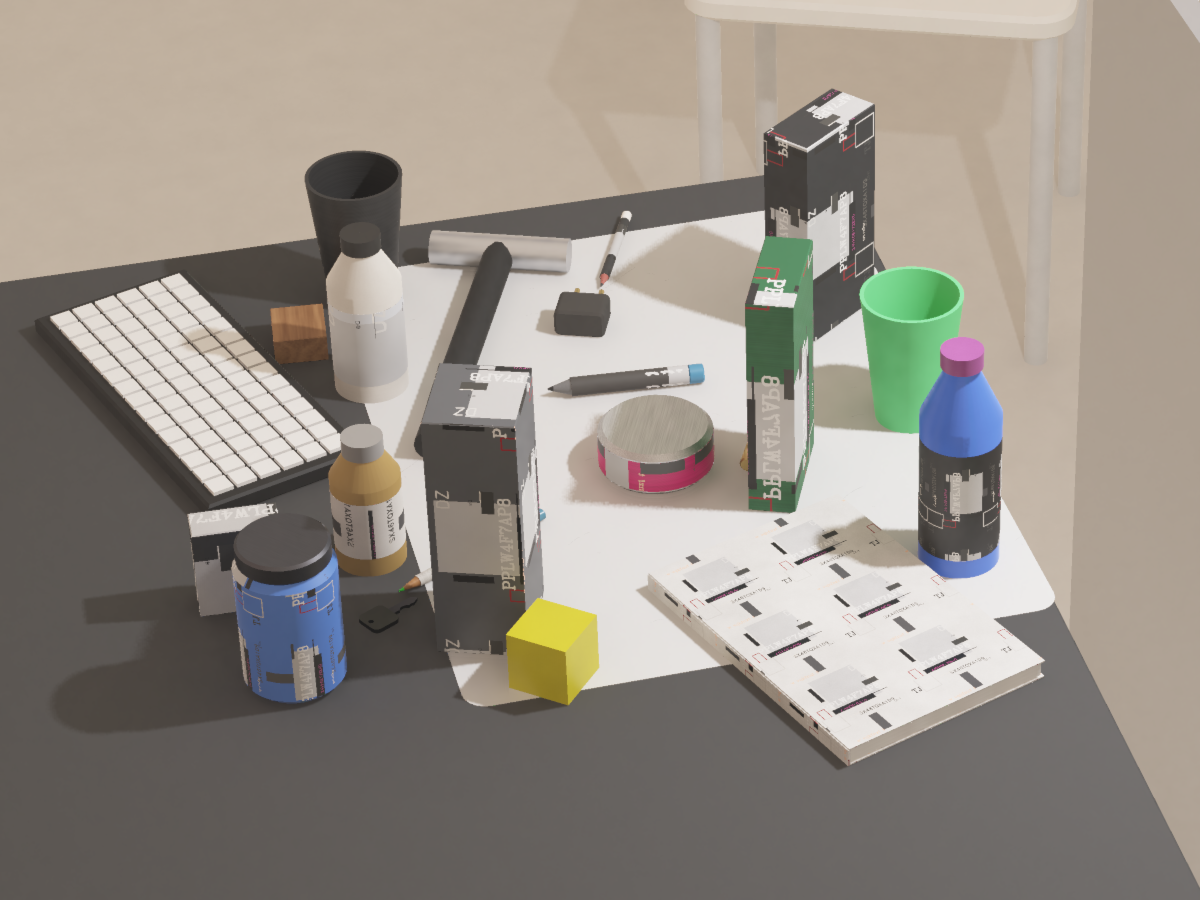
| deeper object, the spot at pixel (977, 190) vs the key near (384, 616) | The spot at pixel (977, 190) |
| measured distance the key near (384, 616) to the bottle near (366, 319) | 0.28 m |
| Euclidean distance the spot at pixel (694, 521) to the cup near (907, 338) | 0.20 m |
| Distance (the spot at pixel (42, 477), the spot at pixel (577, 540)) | 0.41 m |
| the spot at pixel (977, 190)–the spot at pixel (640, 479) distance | 2.18 m |
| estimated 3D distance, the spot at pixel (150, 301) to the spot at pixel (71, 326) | 0.07 m |
